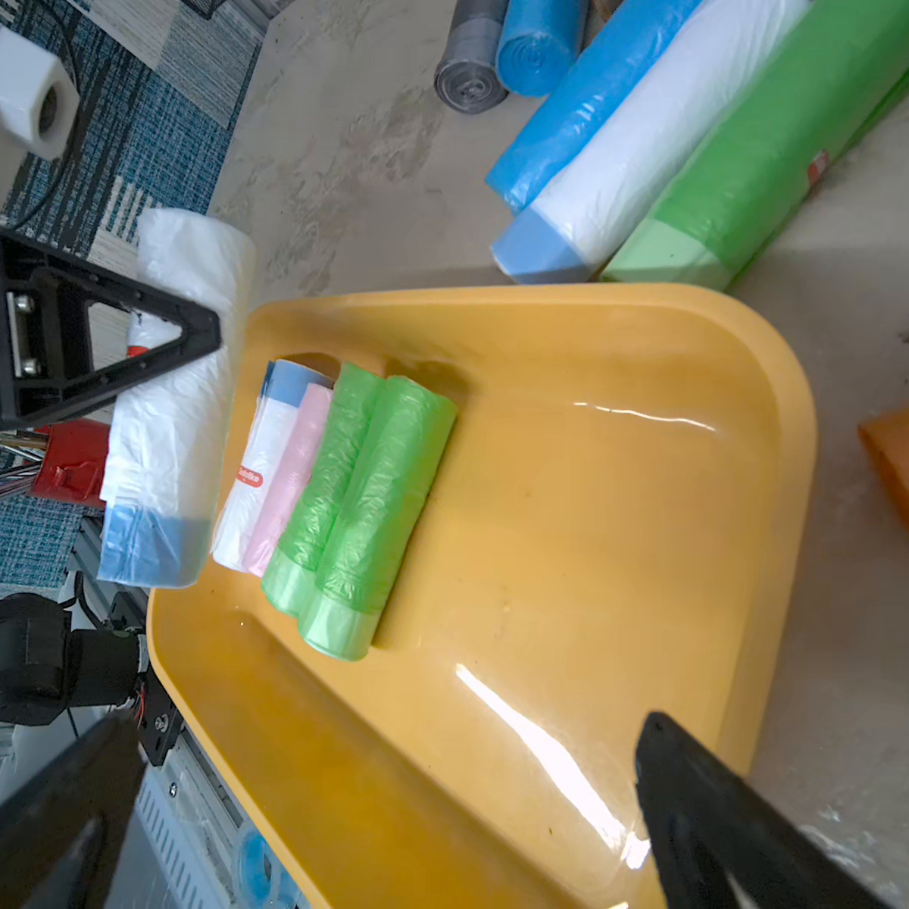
How should I move, left or right, to get my gripper in line with the blue roll at pixel <595, 92>?

right

please estimate depth for the blue roll at pixel <595, 92>
In centimetres, please.

25.3

